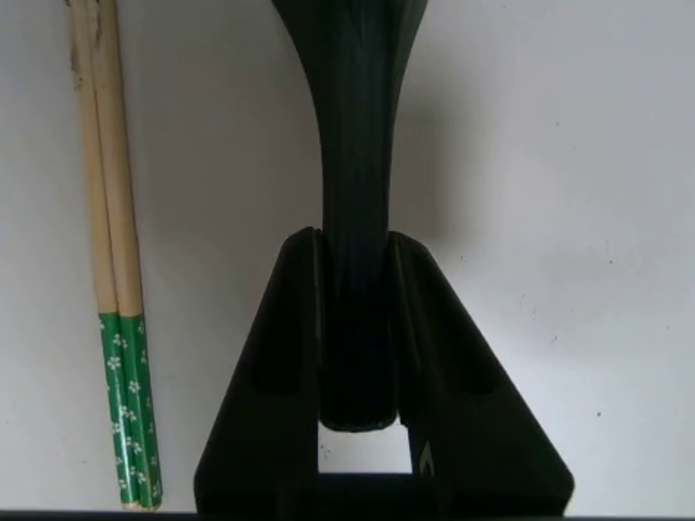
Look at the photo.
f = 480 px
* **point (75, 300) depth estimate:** 15.6 centimetres
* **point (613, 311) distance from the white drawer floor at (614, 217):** 3.1 centimetres
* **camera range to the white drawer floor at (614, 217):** 16.0 centimetres
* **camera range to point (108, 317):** 15.6 centimetres
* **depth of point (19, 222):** 15.0 centimetres
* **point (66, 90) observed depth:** 14.5 centimetres
